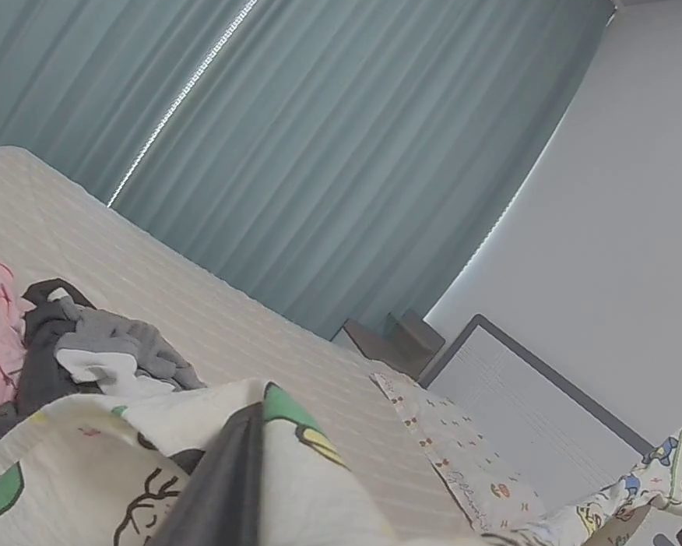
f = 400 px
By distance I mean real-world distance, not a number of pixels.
What's the spatial distance between the spot at pixel 519,410 and the spot at pixel 433,162? I get 1.14 metres.
What's the depth of the spot at pixel 286,202 in this frame? Somewhere near 1.71 metres.
Depth-wise, how much farther is the spot at pixel 433,162 than the spot at pixel 519,410? It's 0.36 metres farther away.
Say the depth of the spot at pixel 285,79. About 1.50 metres from the camera.
Estimate the distance that separates the spot at pixel 142,196 and the spot at pixel 285,79. approx 0.76 metres
Along the viewing direction, how far away is the spot at pixel 388,399? 1.49 metres from the camera.
